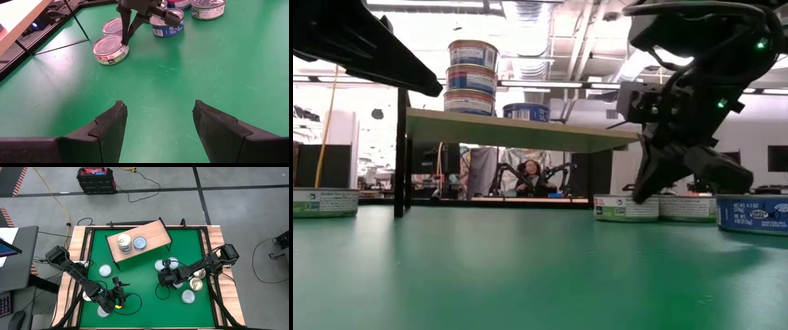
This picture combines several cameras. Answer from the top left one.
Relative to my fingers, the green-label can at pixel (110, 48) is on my left.
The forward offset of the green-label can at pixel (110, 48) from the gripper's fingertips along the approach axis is 9.6 inches.
